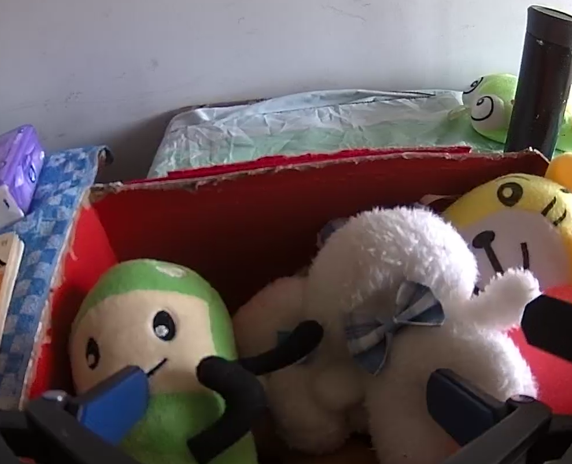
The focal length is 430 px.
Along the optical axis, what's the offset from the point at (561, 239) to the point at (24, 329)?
15.0 centimeters

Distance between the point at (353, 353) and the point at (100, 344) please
10.1 centimeters

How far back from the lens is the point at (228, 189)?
24.6 centimeters

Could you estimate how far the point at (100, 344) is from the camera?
15.5 centimeters

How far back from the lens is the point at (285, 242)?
27.6 centimeters

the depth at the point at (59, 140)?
64.3 centimeters

